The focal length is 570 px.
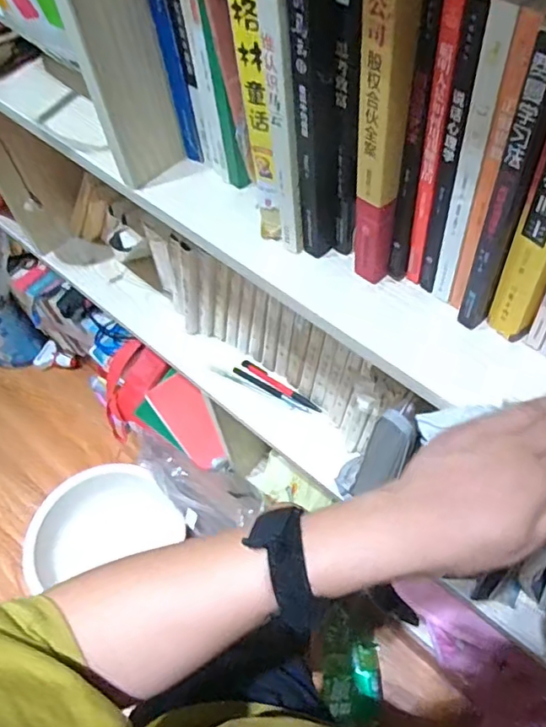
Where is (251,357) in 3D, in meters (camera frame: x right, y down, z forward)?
(-0.032, -0.008, 0.854)

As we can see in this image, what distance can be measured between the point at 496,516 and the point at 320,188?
0.870 feet

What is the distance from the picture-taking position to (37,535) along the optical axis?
1091 mm

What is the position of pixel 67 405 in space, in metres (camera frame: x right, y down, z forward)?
(-0.502, 0.105, 1.417)

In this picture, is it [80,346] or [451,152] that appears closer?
[451,152]

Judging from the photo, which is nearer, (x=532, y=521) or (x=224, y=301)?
(x=532, y=521)

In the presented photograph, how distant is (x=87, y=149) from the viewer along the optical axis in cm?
59.7

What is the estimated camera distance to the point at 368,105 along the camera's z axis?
353mm

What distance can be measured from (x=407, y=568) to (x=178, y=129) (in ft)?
1.417

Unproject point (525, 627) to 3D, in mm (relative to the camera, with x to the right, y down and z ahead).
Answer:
(291, 304, 620)

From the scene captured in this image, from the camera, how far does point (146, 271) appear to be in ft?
3.074

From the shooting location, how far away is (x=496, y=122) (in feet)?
1.065

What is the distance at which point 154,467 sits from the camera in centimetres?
106.3

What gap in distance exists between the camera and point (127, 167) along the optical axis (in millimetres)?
535

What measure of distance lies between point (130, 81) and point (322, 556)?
0.404 m

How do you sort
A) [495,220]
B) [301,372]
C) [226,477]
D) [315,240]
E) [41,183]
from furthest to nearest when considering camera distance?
[226,477] → [41,183] → [301,372] → [315,240] → [495,220]

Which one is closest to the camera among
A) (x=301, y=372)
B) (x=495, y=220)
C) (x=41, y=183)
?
(x=495, y=220)

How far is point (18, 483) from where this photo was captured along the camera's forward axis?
50.80 inches

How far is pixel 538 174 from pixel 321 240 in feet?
0.605

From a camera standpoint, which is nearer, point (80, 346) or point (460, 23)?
point (460, 23)

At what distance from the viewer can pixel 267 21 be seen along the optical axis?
13.79 inches

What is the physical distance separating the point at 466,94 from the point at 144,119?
29.4 cm

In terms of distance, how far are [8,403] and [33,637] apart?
1.242 meters
